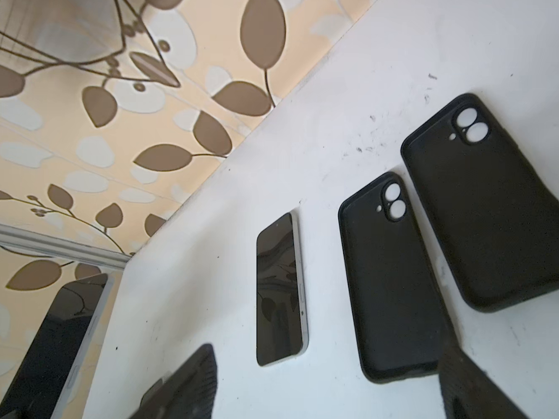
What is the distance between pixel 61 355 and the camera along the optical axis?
1.004 feet

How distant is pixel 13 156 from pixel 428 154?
75.6 cm

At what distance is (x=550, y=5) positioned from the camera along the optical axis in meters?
0.184

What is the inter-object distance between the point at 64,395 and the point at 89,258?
2.249ft

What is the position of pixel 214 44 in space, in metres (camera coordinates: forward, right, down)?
(0.464, -0.099, -0.247)

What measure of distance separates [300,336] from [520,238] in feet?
0.642

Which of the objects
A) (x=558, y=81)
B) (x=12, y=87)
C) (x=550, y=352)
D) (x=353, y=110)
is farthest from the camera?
(x=12, y=87)

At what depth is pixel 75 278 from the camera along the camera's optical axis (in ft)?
2.866

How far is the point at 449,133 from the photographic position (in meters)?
0.214

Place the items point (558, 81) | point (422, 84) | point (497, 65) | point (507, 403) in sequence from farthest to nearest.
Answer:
point (422, 84)
point (497, 65)
point (558, 81)
point (507, 403)

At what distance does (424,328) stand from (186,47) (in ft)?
1.614

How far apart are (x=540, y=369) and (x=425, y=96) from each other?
0.723 ft

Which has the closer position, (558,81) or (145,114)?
(558,81)

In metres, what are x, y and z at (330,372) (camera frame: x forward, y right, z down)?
(0.238, 0.044, 0.128)

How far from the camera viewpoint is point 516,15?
0.204 metres

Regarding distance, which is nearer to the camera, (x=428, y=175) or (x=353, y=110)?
(x=428, y=175)

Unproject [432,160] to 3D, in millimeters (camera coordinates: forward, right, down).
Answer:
(220, 130, -39)

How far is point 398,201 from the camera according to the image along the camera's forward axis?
0.776 ft

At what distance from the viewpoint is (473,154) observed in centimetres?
19.1

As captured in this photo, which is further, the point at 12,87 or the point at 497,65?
the point at 12,87

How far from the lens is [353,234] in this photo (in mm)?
264

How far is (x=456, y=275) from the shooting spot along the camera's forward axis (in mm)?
173

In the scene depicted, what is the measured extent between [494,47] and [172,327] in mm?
558
